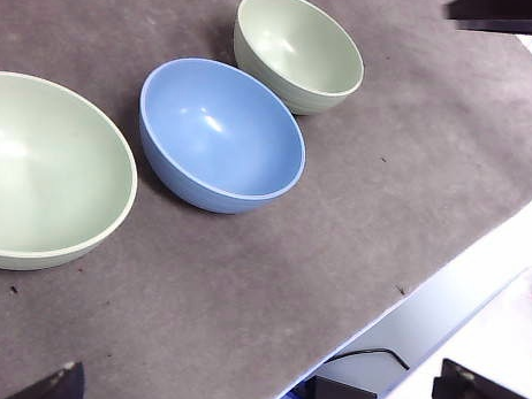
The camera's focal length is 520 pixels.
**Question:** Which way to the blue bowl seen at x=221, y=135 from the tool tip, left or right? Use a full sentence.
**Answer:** Relative to the end effector, the blue bowl seen at x=221, y=135 falls on the left.

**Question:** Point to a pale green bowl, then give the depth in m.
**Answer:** x=9, y=168, 0.360 meters

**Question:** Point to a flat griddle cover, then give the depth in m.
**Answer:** I can't tell, because I don't see any flat griddle cover.

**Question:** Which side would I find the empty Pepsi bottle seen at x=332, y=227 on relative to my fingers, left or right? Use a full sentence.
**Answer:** This photo doesn't show any empty Pepsi bottle.

